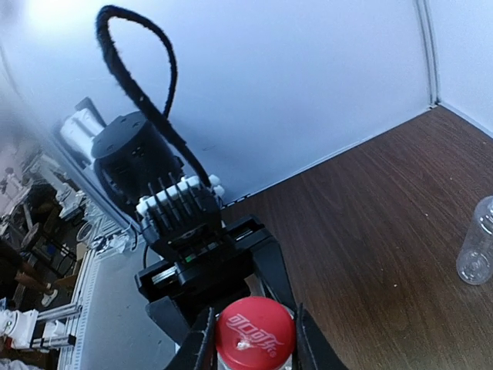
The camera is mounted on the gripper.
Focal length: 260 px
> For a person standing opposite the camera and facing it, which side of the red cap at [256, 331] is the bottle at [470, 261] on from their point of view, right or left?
Left
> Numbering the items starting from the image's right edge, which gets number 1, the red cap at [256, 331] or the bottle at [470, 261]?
The bottle
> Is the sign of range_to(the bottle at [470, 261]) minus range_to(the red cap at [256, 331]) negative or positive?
Positive
